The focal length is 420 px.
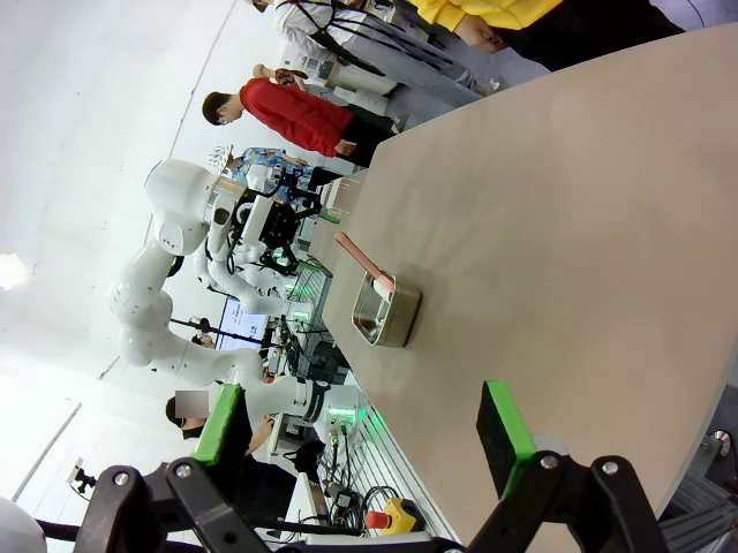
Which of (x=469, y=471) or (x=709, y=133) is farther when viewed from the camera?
(x=469, y=471)

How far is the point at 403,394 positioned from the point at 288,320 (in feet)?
5.564

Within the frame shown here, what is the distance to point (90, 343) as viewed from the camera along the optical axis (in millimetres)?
4110

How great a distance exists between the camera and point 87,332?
13.398 ft

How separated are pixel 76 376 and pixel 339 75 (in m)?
4.758

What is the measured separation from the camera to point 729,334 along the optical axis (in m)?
0.217

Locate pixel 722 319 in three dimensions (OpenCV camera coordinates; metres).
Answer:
(0.254, 0.026, 0.226)

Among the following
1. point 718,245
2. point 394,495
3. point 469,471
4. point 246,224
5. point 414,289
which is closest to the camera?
point 718,245

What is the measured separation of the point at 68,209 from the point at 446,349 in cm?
495.4

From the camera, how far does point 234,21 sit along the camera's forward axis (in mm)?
4099

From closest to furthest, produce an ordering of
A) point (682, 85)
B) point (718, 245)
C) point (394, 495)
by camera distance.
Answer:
point (718, 245), point (682, 85), point (394, 495)

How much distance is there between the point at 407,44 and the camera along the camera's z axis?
214.6 centimetres

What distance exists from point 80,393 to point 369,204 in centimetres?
399.7

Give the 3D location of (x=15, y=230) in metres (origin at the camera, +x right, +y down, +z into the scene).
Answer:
(-4.279, -0.636, 3.650)

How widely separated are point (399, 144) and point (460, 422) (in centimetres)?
79.5

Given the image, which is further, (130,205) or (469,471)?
(130,205)

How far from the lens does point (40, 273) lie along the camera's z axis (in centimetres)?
382.5

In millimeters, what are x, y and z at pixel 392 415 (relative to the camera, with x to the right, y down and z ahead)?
(34, 221, 679)

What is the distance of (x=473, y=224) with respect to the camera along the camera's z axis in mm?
610

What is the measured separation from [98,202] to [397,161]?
14.256 feet

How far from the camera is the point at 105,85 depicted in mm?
3771

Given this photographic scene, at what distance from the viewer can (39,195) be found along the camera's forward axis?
3.704 metres
